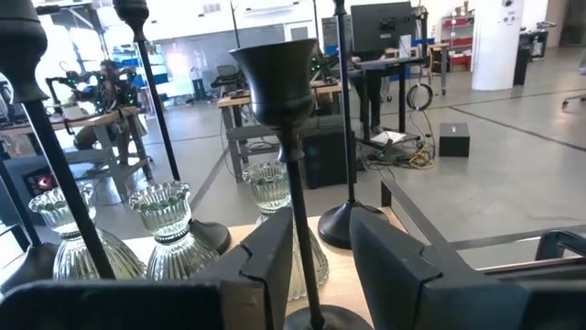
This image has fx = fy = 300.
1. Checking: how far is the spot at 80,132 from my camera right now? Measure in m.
2.95
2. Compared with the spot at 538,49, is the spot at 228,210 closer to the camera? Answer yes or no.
Yes
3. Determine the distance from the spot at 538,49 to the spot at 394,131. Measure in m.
4.51
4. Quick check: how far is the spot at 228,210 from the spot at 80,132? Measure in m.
1.79
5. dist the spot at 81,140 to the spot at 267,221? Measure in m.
3.62
